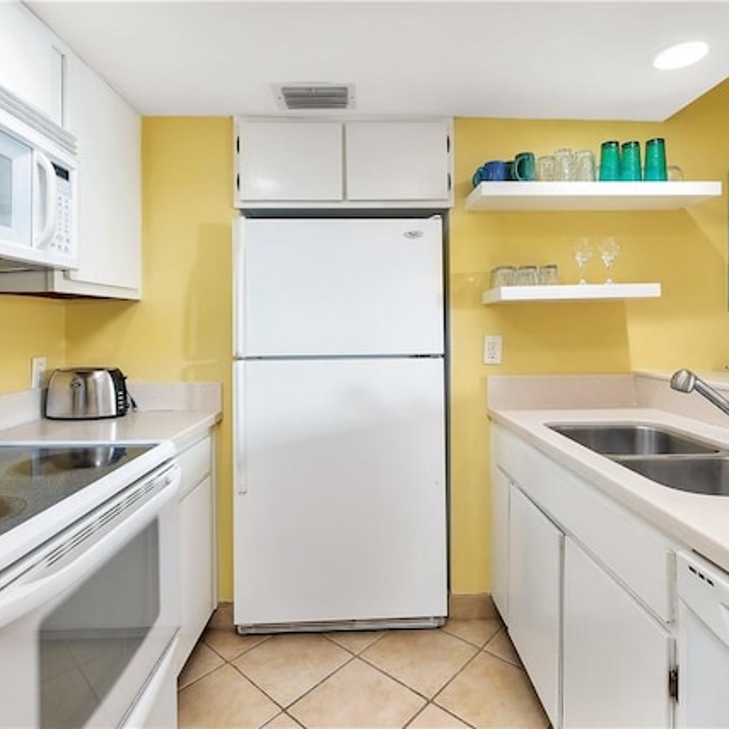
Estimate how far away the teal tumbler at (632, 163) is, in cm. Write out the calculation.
Edges: (631, 140), (631, 181)
Physical size ≈ 15.9 cm
Size in the image = 181 − 140 = 41 px
Focal length ≈ 520 px
Depth = focal length × physical size ÷ size in the image = 520 × 15.9 ÷ 41 = 201.7 cm
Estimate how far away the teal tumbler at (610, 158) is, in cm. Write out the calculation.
Edges: (609, 140), (609, 181)
Physical size ≈ 16.1 cm
Size in the image = 181 − 140 = 41 px
Depth = focal length × physical size ÷ size in the image = 520 × 16.1 ÷ 41 = 204.2 cm
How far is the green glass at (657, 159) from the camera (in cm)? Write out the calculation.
Edges: (654, 137), (656, 181)
Physical size ≈ 17.2 cm
Size in the image = √((656 − 654)² + (181 − 137)²) = 44 px
Depth = focal length × physical size ÷ size in the image = 520 × 17.2 ÷ 44 = 203.3 cm
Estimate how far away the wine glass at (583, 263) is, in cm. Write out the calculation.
Edges: (582, 237), (585, 283)
Physical size ≈ 19.3 cm
Size in the image = √((585 − 582)² + (283 − 237)²) = 46 px
Depth = focal length × physical size ÷ size in the image = 520 × 19.3 ÷ 46 = 218.2 cm
